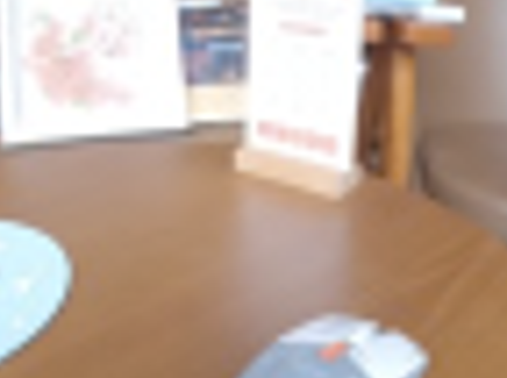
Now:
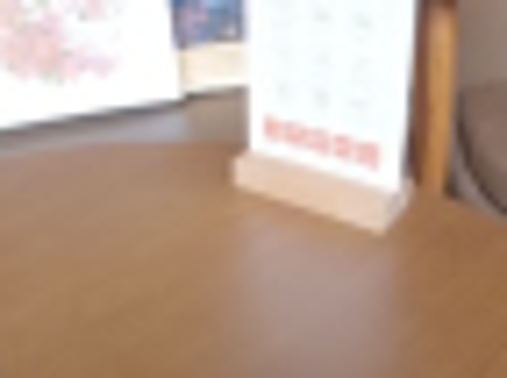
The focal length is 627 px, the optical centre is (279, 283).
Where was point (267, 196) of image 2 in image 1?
[257, 175]
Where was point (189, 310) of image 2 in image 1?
[204, 233]
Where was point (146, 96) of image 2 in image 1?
[159, 123]
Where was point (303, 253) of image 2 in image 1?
[282, 207]
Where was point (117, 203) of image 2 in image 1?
[150, 177]
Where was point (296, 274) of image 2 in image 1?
[277, 218]
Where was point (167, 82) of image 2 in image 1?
[177, 112]
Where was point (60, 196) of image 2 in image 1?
[107, 172]
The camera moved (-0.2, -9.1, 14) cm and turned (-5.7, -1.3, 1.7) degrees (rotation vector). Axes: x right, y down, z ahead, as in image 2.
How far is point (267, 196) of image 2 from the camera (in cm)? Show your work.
In image 1: (257, 175)
Lens distortion: small
Without the rotation = (257, 175) rotated by (5.7, 1.3, -1.7) degrees = (267, 110)
Disparity in y = 110 − 196 = -86 px
Pixels from centre = 110 − 283 = -173 px
Depth = (focal length × move down − pixels from centre × move ahead) / disparity = (627 × (-9.1) − (-173) × 14) / (-86) = (-5705.7 − (-2422)) / (-86) = -3283.7 / (-86) = 38.2 cm
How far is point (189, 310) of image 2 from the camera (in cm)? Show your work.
In image 1: (204, 233)
Lens distortion: small
Without the rotation = (204, 233) rotated by (5.7, 1.3, -1.7) degrees = (215, 172)
Disparity in y = 172 − 310 = -138 px
Pixels from centre = 172 − 283 = -111 px
Depth = (focal length × move down − pixels from centre × move ahead) / disparity = (627 × (-9.1) − (-111) × 14) / (-138) = (-5705.7 − (-1554)) / (-138) = -4151.7 / (-138) = 30.1 cm
